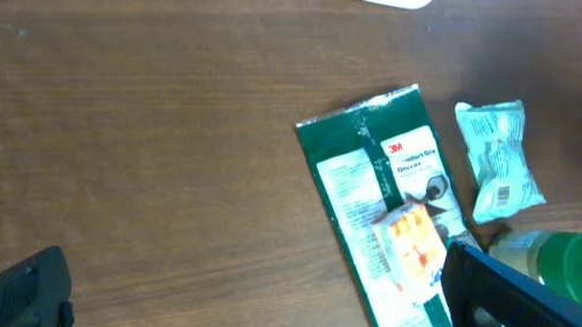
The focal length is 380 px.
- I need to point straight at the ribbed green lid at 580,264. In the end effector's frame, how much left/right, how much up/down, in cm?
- It's 27.1 centimetres right and 16.7 centimetres down in the gripper's frame.
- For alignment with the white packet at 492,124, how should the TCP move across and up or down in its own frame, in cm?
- The alignment correction needed for the white packet at 492,124 in gripper coordinates is 23.8 centimetres right and 8.9 centimetres down.
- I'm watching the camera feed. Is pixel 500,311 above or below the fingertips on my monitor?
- In the frame, pixel 500,311 is below the fingertips.
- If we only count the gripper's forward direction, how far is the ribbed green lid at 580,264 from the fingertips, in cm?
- 16.5 centimetres.
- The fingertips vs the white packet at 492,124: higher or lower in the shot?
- In the shot, the fingertips appear lower than the white packet at 492,124.
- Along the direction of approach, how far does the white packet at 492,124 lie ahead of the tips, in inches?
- Roughly 10.9 inches ahead of the tips.
